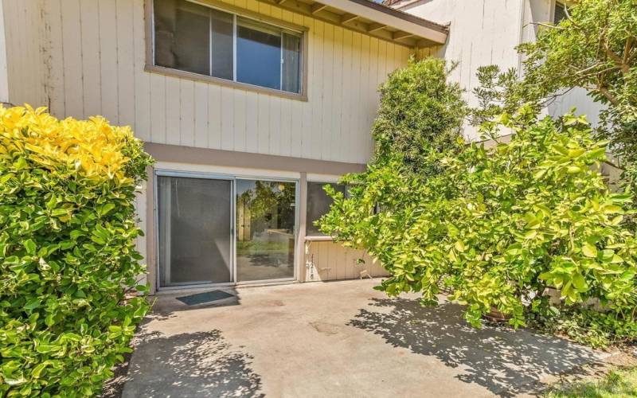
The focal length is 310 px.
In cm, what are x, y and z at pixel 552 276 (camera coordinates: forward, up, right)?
(205, -52, 156)

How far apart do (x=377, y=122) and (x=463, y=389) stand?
17.7 feet

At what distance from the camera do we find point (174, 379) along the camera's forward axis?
10.2ft

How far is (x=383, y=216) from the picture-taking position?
148 inches

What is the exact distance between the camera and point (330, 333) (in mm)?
4305

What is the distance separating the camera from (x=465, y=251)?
2.81 m

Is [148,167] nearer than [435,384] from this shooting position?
No

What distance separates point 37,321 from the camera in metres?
1.82

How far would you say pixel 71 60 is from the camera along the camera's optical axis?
16.2ft

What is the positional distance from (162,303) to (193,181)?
2.24m

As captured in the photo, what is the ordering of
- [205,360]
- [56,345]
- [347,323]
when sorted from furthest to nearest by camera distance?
[347,323]
[205,360]
[56,345]

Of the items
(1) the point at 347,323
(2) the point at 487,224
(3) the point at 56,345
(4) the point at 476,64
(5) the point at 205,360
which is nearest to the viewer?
(3) the point at 56,345

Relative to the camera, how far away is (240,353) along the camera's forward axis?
370 centimetres

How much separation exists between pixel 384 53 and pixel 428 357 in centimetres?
672

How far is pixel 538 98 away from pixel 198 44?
5.93m

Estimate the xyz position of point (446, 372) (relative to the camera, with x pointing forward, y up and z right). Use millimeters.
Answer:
(3420, -1924, 1420)

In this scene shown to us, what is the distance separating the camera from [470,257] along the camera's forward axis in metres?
2.74

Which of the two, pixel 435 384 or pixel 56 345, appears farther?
pixel 435 384

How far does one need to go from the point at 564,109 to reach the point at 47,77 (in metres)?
9.64

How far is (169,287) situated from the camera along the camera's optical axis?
582cm

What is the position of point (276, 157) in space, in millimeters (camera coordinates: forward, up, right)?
(6496, 882, -882)

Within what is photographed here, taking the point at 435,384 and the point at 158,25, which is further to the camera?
the point at 158,25

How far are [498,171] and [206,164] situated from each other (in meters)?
4.85
